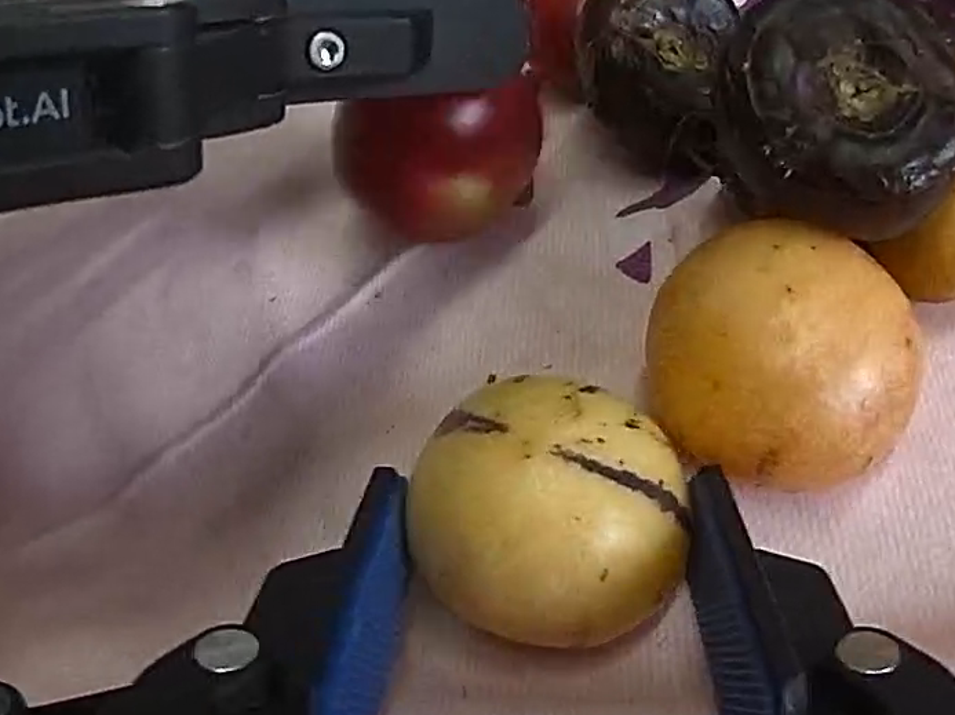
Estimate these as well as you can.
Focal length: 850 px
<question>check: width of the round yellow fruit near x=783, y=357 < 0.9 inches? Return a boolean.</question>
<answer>False</answer>
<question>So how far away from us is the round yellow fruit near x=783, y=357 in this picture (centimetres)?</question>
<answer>11.1 centimetres.</answer>
